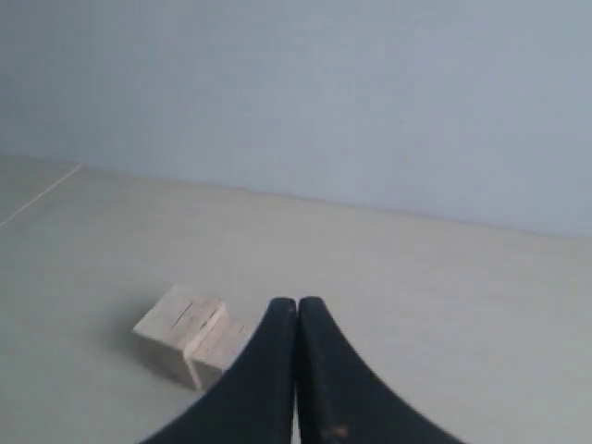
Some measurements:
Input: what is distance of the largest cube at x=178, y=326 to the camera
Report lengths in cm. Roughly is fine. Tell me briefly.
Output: 52 centimetres or so.
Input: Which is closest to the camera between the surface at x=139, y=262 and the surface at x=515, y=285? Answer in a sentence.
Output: The surface at x=515, y=285 is nearer.
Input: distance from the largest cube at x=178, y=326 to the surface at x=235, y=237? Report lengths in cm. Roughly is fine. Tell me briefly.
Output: Somewhere around 24 centimetres.
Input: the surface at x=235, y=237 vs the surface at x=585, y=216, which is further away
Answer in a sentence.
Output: It would be the surface at x=235, y=237.
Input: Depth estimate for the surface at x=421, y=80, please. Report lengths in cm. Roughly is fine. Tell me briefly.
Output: Around 57 centimetres.
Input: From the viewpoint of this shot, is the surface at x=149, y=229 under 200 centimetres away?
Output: yes
